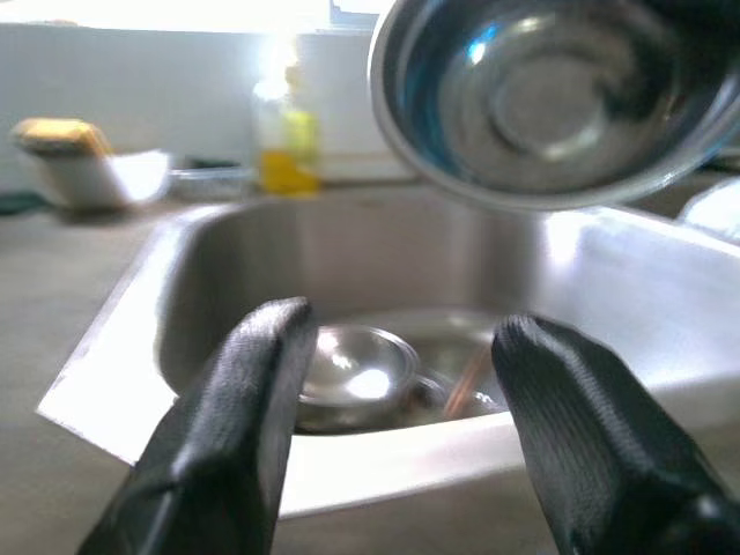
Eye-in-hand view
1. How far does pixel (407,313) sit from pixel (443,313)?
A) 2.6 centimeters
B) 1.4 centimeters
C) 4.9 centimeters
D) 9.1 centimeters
C
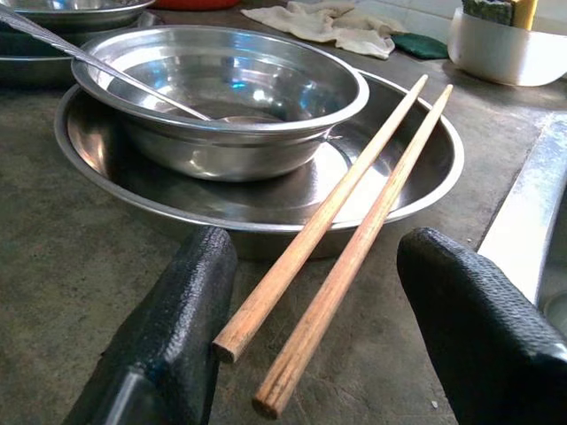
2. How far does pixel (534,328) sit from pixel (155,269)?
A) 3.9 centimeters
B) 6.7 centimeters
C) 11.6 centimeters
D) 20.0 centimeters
C
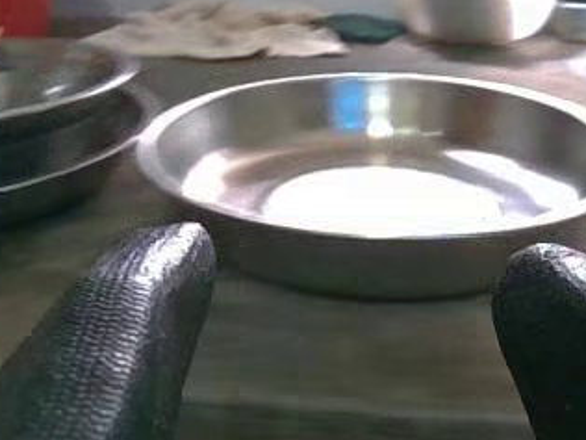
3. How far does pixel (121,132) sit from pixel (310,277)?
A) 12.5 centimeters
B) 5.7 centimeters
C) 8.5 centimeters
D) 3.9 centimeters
A
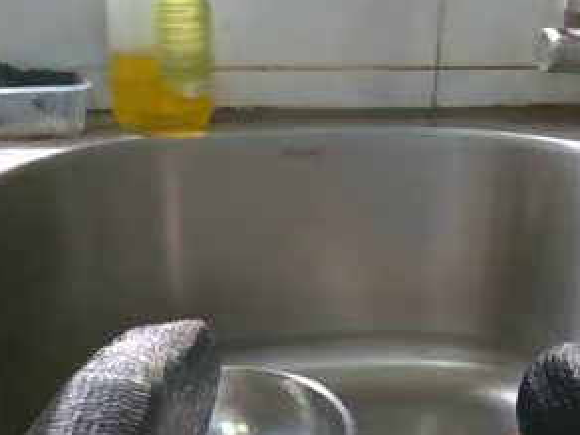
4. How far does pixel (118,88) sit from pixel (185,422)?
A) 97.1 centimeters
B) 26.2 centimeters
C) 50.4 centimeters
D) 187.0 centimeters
C
